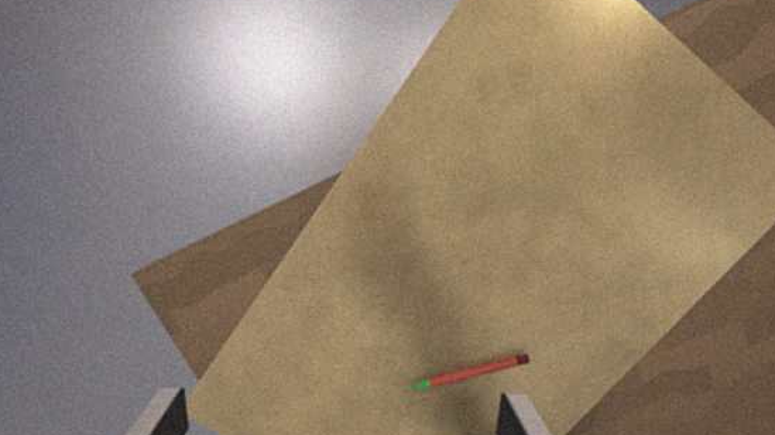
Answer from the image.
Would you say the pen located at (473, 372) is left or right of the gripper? Easy: right.
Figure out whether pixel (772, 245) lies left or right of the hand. Right, as far as I can tell.
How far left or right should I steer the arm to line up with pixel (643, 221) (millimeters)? Should be 211 millimeters right.
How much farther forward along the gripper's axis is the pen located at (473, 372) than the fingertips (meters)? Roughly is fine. The pen located at (473, 372): 0.19 meters.
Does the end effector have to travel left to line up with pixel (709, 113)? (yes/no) no
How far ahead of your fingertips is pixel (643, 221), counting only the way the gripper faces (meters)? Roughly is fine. Close to 0.20 meters.
